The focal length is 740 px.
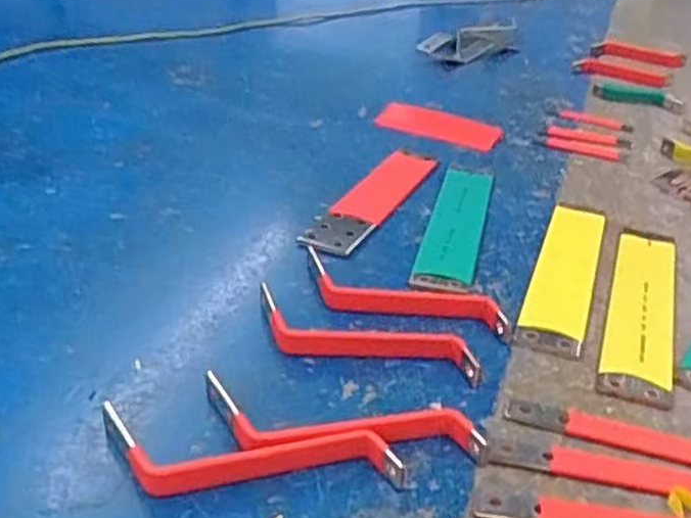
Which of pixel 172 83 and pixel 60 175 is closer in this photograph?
pixel 60 175

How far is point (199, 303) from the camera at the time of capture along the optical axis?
0.88m

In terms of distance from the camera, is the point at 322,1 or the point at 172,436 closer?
the point at 172,436

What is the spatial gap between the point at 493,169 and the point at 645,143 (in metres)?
0.39

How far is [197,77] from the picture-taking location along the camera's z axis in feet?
4.90

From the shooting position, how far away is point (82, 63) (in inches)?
55.07

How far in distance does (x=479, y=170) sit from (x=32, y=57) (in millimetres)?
892

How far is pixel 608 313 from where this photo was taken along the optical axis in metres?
0.88

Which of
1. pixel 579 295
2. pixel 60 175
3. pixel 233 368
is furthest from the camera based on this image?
pixel 60 175

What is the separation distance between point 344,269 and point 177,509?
1.261 ft

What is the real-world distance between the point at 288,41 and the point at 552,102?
0.62 metres

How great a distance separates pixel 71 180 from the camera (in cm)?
107.6

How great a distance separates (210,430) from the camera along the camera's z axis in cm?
70.6

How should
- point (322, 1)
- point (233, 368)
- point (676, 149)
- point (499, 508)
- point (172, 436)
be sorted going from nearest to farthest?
point (499, 508)
point (172, 436)
point (233, 368)
point (676, 149)
point (322, 1)

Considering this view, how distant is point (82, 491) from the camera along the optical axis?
2.119ft

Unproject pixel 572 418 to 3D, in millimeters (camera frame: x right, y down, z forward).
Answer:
(230, 161, 730)

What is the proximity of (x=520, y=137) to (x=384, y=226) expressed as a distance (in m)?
0.48

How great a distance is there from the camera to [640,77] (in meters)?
1.76

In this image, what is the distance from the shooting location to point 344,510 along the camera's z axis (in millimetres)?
637

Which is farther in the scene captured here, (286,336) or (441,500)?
(286,336)

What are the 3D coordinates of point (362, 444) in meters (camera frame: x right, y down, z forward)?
(0.016, 0.169, 0.676)

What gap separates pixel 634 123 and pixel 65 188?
1.09 m

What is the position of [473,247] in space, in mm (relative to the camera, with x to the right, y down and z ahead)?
(178, -16, 1007)
